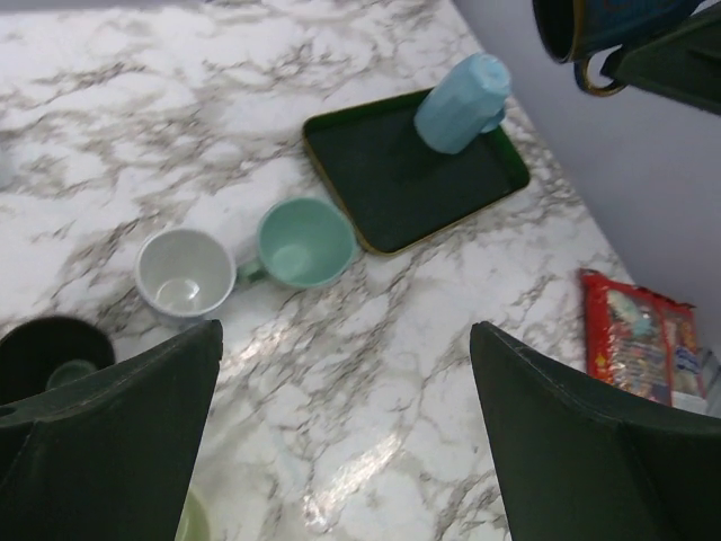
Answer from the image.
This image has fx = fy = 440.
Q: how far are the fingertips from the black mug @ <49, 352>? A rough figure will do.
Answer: 267 mm
